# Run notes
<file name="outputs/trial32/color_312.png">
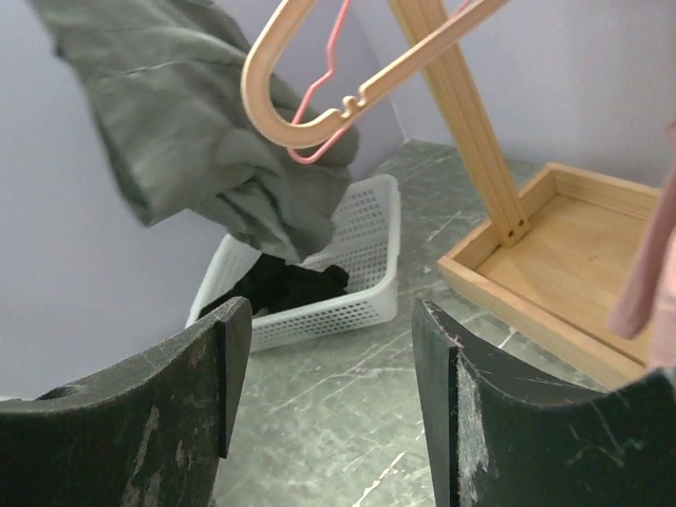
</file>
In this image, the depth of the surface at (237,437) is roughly 0.65 m.
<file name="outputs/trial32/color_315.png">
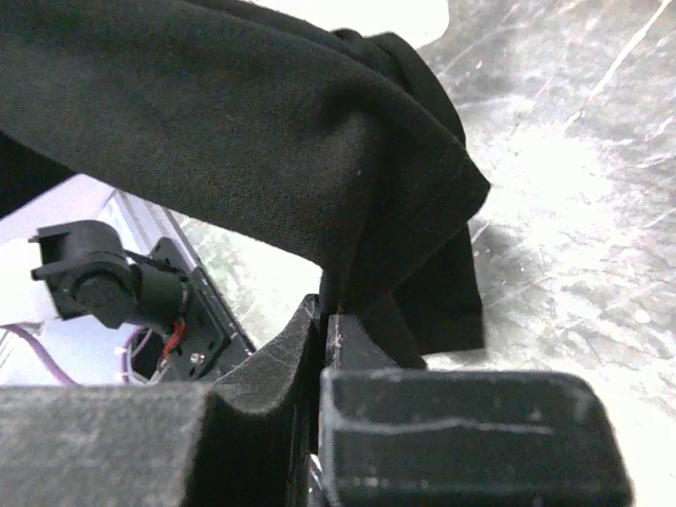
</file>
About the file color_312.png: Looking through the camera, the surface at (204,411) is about 0.10 m away.
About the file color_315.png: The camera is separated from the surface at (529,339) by 0.29 m.
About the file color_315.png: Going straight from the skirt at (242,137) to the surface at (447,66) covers 0.33 m.
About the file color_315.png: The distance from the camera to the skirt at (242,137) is 0.13 m.
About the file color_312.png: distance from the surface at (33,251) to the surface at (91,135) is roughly 0.21 m
